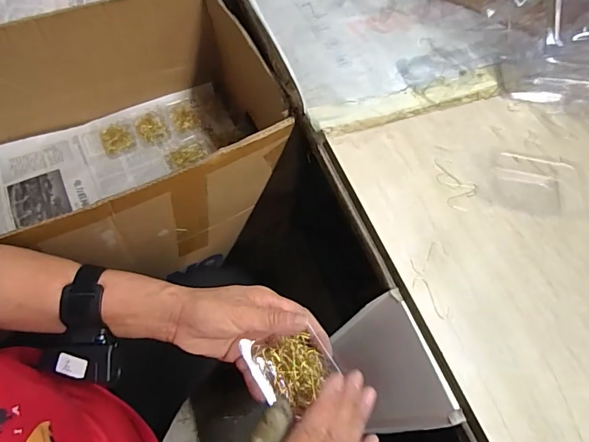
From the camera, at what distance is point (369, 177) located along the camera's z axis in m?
0.478

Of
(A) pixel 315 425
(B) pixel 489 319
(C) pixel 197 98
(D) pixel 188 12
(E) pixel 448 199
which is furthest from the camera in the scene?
(C) pixel 197 98

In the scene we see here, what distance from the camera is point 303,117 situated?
526 millimetres

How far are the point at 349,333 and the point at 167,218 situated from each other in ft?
0.867

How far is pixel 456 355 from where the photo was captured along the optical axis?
0.394 m

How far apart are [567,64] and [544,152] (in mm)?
116

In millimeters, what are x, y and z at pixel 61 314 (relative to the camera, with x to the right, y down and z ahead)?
(-207, 82, 362)

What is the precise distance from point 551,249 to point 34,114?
2.560ft

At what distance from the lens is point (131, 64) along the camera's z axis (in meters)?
0.731

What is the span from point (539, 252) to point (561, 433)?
16.1cm

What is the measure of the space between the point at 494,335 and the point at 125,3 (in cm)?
65.6

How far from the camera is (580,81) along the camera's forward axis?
534mm

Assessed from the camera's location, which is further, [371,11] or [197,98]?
[197,98]

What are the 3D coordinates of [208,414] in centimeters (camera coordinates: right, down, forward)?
(-21.0, 46.1, 102.5)

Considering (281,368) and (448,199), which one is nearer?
(281,368)

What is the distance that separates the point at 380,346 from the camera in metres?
0.423

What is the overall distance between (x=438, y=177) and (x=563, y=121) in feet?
0.594

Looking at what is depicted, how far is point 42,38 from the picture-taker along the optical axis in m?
0.609

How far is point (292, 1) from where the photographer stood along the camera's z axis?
610 millimetres

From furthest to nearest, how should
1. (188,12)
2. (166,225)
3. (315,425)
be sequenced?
(188,12) > (166,225) > (315,425)

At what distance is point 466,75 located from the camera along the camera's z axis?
0.565m

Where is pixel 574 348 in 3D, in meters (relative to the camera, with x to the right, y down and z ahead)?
(0.237, 0.108, 0.401)

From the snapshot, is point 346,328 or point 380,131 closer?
point 346,328
